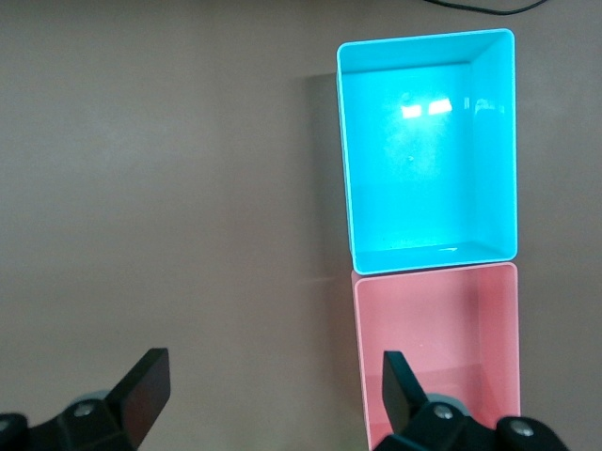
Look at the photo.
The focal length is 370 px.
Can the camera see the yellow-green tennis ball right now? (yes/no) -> no
Tell me how far into the scene the pink bin sits, measured from the camera. -> ~64.2 centimetres
What distance is the blue bin from the camera at? -> ~59.7 centimetres
